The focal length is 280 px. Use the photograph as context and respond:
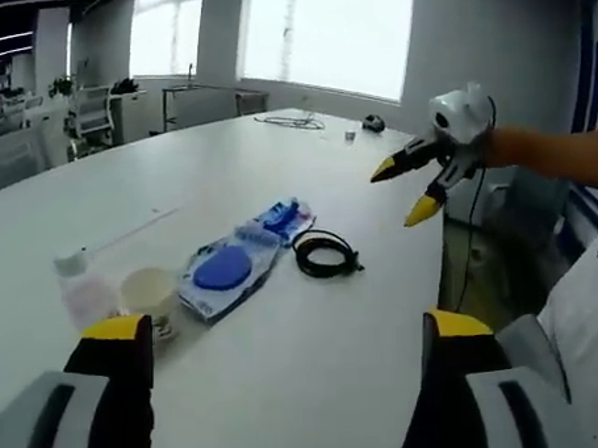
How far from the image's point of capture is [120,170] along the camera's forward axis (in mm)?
735

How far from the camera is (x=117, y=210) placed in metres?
0.544

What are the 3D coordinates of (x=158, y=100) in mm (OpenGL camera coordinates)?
(-1864, 1600, -3051)

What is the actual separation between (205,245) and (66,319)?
294 mm

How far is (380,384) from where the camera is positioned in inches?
11.62

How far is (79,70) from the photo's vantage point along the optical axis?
4.013 m

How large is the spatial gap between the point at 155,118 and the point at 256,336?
3623 millimetres

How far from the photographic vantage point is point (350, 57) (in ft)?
6.857

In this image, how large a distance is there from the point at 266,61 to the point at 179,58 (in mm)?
1423

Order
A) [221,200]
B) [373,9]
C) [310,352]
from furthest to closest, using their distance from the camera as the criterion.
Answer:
[373,9], [221,200], [310,352]

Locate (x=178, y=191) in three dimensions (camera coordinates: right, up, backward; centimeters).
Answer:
(-31.2, 8.0, -66.2)

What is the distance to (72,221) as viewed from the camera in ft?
1.563

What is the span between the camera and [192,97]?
153.5 centimetres

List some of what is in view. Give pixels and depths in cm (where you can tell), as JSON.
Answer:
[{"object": "white table", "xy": [293, 371], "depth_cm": 30.7}, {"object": "clear bottle", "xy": [80, 292]}, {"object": "blue disc", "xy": [217, 269], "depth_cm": 43.0}, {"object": "small blue packet", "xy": [280, 214], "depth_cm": 57.5}, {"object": "paper cup", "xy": [145, 294], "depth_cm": 27.8}, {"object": "black cable coil", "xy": [322, 255]}]

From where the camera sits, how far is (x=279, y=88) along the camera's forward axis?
249.0 centimetres

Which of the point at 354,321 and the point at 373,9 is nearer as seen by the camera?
the point at 354,321

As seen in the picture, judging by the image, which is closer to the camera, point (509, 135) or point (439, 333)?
point (439, 333)

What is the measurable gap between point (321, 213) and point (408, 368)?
1.355ft
